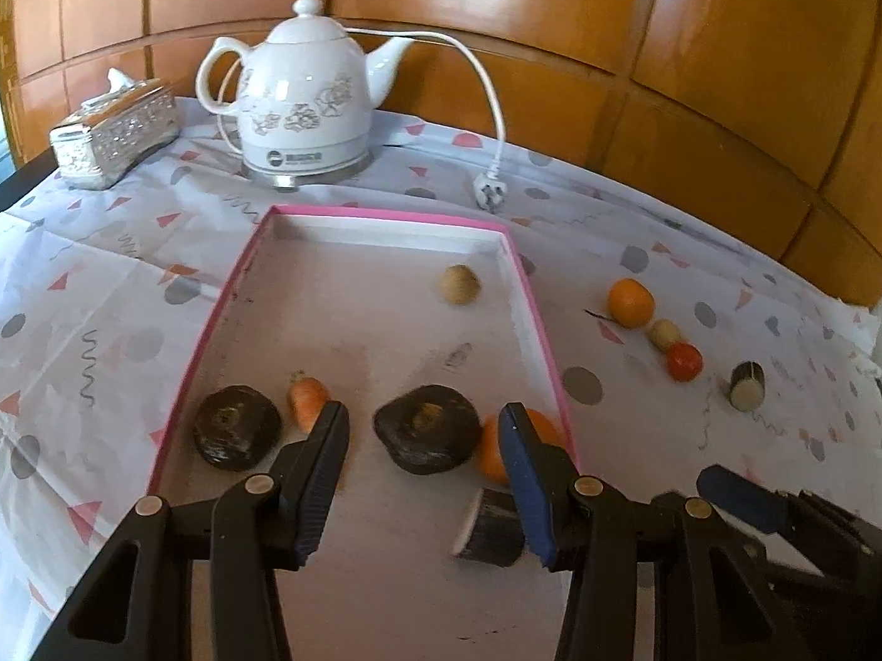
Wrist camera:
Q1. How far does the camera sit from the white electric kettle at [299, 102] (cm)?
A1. 30.6 cm

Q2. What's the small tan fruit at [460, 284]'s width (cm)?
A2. 2.7 cm

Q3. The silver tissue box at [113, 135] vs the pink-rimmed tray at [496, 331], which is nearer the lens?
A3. the pink-rimmed tray

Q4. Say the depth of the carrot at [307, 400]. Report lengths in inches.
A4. 6.9 in

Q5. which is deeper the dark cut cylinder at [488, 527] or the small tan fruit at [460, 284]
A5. the small tan fruit

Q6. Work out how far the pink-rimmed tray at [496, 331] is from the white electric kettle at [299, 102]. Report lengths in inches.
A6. 10.5 in

